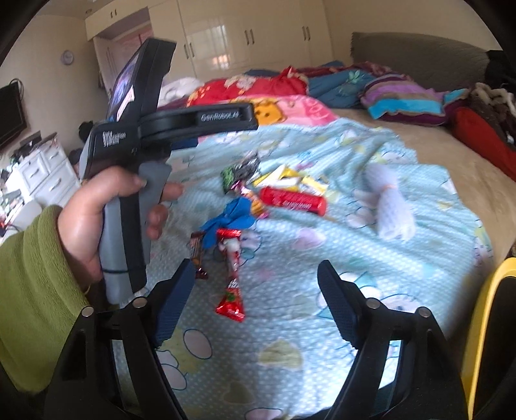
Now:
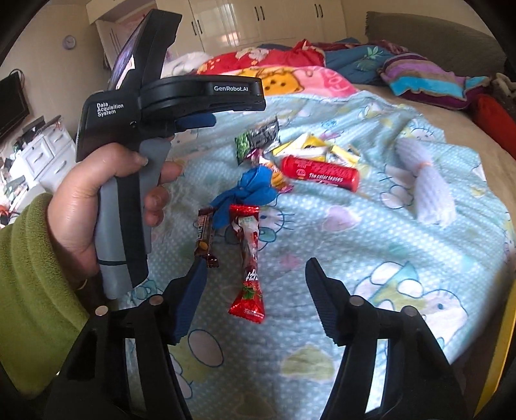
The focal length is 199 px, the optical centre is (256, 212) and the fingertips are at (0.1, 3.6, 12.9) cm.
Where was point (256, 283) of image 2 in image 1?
[236, 290]
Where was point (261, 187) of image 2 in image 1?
[242, 215]
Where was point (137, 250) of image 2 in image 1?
[137, 261]
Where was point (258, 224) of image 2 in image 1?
[239, 245]
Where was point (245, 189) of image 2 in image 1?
[229, 216]
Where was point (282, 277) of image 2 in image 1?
[258, 286]
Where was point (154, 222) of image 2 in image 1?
[155, 236]
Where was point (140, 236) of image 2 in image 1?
[140, 249]
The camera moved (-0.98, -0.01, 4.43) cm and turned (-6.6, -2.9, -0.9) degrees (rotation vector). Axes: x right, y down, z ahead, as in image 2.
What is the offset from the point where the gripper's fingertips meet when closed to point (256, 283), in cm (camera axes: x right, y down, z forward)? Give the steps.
Match in image 1: (236, 290)
Lens distortion: too large to triangulate
Depth ≈ 13.8 cm
Right of the camera ≈ 0.0 cm
Down from the camera ≈ 5.2 cm
Offset = (right, down, depth) - fingertips = (0.0, 5.2, 13.8) - (0.1, 3.6, 12.9) = (-0.1, 1.6, 0.9) cm
Between the fingers? maybe
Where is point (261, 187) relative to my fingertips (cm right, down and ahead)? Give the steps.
Match in image 1: (242, 215)
Lens distortion: small
Corrected for the turn = (242, 215) rotated by (6.6, 2.9, 0.9) degrees = (252, 192)
Disparity in x = 252 - 261 = -9 px, too small to triangulate
Depth ≈ 19.9 cm
Right of the camera = (x - centre x) · depth / focal length = (261 - 256) · 19.9 / 199 = 0.5 cm
Down from the camera = (y - centre y) · depth / focal length = (187 - 212) · 19.9 / 199 = -2.5 cm
Offset = (right, down, depth) - fingertips = (0.5, -2.5, 19.9) - (0.1, 3.6, 12.9) = (0.4, -6.1, 7.0) cm
Between the fingers? no
